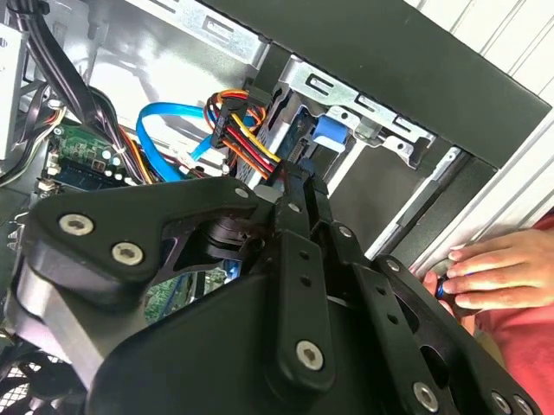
Question: Which one's nearer, the spot at [42, 371] or the plug @ [227, 118]?
Answer: plug @ [227, 118]

Question: Need depth of the spot at [492, 33] from the camera. Report lengths in m.
Answer: 0.305

Question: distance from camera to the spot at [150, 67]? Report lengths in m.
Answer: 0.293

Question: Depth check: is the spot at [332, 124] in front of the spot at [30, 160] from the camera's point of view?
Answer: yes

Question: distance from camera to the spot at [117, 108]? Report lengths in m.
Answer: 0.310

Question: Estimate the distance from the camera to the spot at [525, 124]. Report lengths in m.
Answer: 0.161

Question: Taking depth into account, what's the distance between the spot at [332, 124] and the plug @ [227, 118]? Report lengths in m.
Answer: 0.052

Question: what's the real distance the spot at [117, 108] to the spot at [30, 160]
Report lengths in m.
Answer: 0.091

